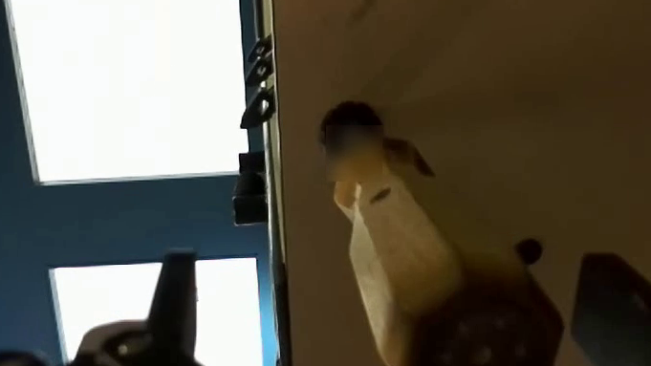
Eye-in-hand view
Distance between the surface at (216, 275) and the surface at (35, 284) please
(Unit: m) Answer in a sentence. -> Taking depth into account, the surface at (216, 275) and the surface at (35, 284) are 1.07 meters apart.
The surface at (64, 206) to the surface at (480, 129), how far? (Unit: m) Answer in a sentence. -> The actual distance between the surface at (64, 206) and the surface at (480, 129) is close to 3.84 meters.
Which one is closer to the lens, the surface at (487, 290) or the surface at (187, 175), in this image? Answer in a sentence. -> Comparing the surface at (487, 290) with the surface at (187, 175), the nearer to the camera is the surface at (487, 290).
